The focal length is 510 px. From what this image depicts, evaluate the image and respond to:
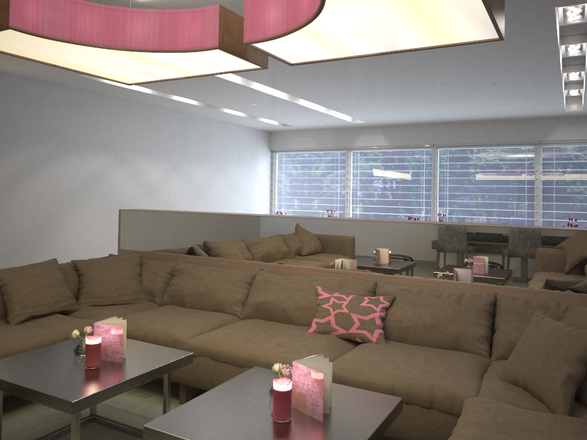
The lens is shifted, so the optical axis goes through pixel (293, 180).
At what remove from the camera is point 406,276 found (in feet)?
9.85

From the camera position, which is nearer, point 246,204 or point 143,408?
point 143,408

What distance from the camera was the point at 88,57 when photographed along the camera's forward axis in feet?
9.29

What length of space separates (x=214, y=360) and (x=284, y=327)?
46 cm

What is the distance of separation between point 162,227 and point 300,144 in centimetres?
697

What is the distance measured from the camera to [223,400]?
72.3 inches

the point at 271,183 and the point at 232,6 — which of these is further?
the point at 271,183

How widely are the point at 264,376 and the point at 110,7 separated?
77.2 inches

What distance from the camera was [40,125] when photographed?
633cm

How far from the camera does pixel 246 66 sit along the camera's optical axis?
297 centimetres

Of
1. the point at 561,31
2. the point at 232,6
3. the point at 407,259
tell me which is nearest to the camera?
the point at 407,259

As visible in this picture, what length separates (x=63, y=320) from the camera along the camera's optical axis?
298 centimetres

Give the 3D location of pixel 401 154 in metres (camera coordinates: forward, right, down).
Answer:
(9.83, 2.10, -0.49)

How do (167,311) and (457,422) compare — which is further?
(167,311)

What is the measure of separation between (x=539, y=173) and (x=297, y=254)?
22.0 feet

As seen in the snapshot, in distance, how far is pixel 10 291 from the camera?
9.66 ft

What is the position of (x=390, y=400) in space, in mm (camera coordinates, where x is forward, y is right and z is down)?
(1866, 358, 811)

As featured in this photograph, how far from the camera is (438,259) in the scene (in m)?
2.91

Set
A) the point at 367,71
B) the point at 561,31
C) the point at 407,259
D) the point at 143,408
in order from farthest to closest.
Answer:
the point at 367,71 → the point at 561,31 → the point at 407,259 → the point at 143,408

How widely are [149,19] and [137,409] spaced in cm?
207

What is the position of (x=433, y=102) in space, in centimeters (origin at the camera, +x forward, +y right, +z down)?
(728, 201, -111)

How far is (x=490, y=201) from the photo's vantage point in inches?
351

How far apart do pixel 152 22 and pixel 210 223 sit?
1.57m
